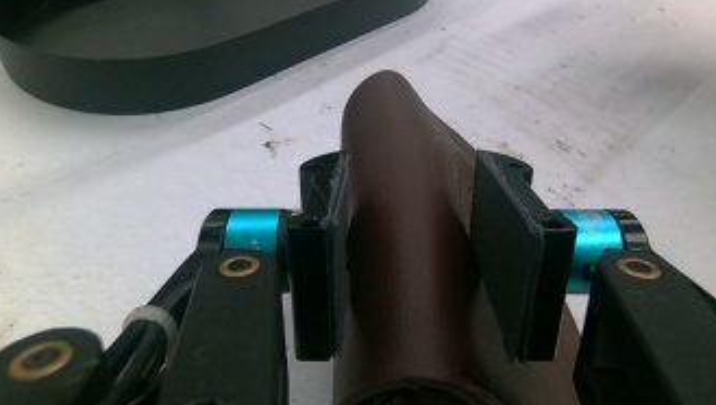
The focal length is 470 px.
How far does point 619,129 lie from the point of view of this shot, in centimeters?
Point 619,129 sits about 25.1 cm away.
What's the length of the vector from point 157,144 to point 186,210, in centimeters?
They're about 4.4 cm apart.
What's the length of the vector from point 471,35 to point 455,31, in centimeters?
Roughly 1.1 cm.
For this image, determine the depth of point 186,210. Measure in centimeters.
The depth is 19.1 cm.
